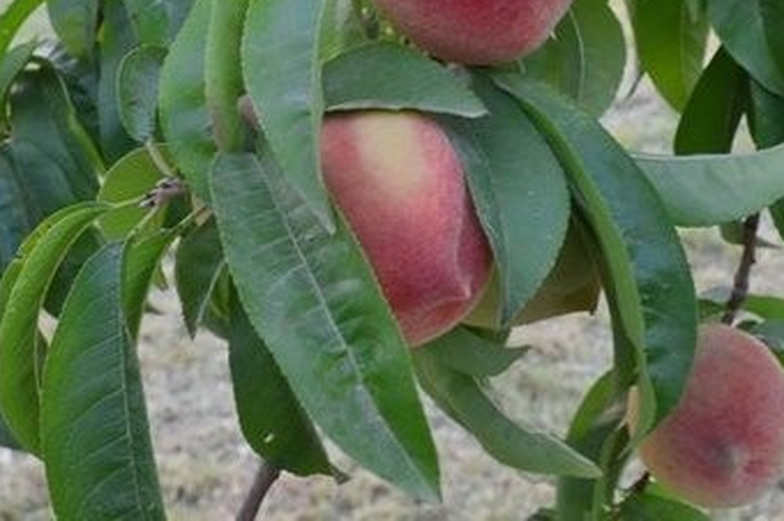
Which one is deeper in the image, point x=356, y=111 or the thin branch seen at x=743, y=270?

thin branch seen at x=743, y=270

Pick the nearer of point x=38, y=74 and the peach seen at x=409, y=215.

peach seen at x=409, y=215

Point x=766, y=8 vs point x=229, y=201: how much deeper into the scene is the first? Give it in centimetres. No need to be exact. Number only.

20

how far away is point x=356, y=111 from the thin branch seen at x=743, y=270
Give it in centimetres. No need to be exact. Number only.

31

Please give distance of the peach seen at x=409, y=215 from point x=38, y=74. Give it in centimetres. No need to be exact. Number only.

30

